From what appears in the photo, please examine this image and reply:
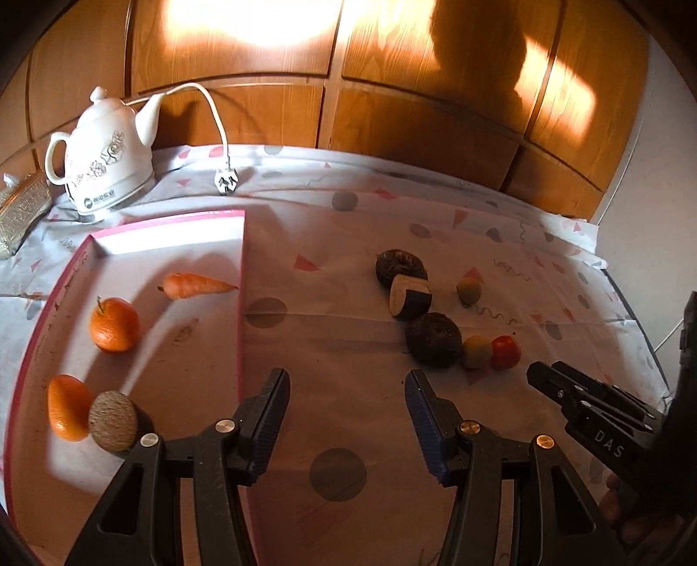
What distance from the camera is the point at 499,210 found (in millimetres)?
432

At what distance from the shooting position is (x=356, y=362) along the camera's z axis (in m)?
0.178

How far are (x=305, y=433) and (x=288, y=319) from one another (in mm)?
83

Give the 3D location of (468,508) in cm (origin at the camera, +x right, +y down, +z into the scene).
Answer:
(2.8, 4.8, 4.4)

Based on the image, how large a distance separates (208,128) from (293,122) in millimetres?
154

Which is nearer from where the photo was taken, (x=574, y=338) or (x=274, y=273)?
(x=274, y=273)

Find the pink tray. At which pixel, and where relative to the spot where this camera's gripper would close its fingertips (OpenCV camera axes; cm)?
(235,304), offset (-8.2, -3.4, 5.7)

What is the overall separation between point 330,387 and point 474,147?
1.629 feet

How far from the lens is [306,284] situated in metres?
0.219

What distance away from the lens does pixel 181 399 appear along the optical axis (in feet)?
0.435

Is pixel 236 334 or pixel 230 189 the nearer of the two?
pixel 236 334

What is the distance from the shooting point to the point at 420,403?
0.312 feet

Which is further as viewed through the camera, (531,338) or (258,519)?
(531,338)

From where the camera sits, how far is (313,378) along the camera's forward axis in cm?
16.4

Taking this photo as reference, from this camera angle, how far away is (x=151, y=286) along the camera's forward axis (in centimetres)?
18.4

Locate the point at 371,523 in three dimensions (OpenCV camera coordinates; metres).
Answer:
(0.014, 0.118, 0.107)

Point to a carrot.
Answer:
(196, 285)

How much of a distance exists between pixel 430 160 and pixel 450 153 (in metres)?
0.044

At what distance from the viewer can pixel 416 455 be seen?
13.9 cm
